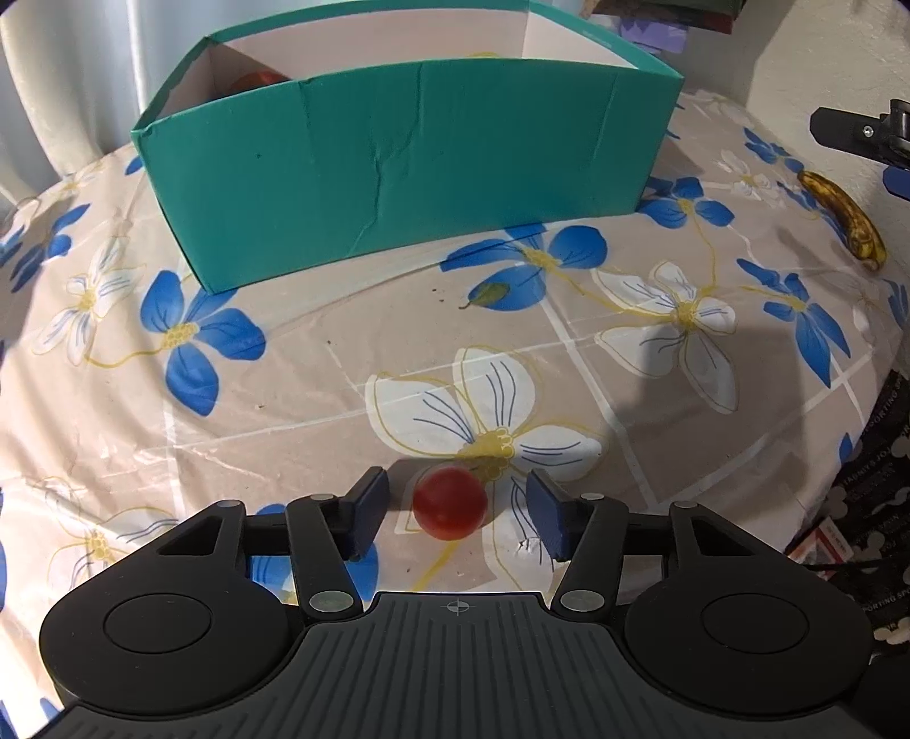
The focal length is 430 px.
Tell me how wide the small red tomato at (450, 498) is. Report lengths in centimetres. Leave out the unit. 2.7
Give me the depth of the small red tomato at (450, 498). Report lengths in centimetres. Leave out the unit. 14.5
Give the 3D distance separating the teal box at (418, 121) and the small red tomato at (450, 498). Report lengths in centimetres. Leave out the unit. 15.8
